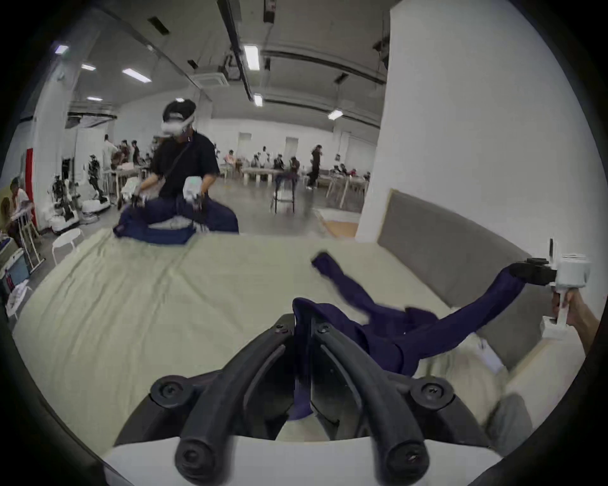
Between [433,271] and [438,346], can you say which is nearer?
[438,346]

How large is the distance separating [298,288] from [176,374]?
0.461 metres

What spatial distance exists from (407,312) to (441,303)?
27.3cm

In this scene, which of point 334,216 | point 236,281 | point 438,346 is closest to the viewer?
point 438,346

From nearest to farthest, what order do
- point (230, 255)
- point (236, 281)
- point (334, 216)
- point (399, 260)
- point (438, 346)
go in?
point (438, 346) → point (236, 281) → point (230, 255) → point (399, 260) → point (334, 216)

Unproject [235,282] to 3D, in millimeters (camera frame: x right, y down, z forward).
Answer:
(-237, 135, 586)

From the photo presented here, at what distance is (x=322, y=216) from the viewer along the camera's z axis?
3.237 m

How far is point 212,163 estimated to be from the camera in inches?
41.15

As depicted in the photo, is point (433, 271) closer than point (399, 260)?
Yes

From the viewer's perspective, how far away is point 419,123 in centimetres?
85.4

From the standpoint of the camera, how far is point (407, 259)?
2.858 ft

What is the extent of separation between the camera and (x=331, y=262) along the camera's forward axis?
2.357 feet

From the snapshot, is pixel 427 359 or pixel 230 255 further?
pixel 230 255

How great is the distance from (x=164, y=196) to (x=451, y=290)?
5.762ft

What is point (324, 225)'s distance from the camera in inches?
111.79

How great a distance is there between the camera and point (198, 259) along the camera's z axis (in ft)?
2.179

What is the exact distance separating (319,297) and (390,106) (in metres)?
1.561

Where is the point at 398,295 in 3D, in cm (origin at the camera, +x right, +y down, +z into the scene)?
(38.4, 21.2, 65.5)

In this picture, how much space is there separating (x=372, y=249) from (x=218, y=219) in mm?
972

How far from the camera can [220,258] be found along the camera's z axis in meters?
0.706

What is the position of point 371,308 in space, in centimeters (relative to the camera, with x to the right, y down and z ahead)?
(22.0, 21.3, 53.8)

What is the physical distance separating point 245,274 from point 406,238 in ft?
2.709

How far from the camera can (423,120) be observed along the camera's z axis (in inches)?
32.10
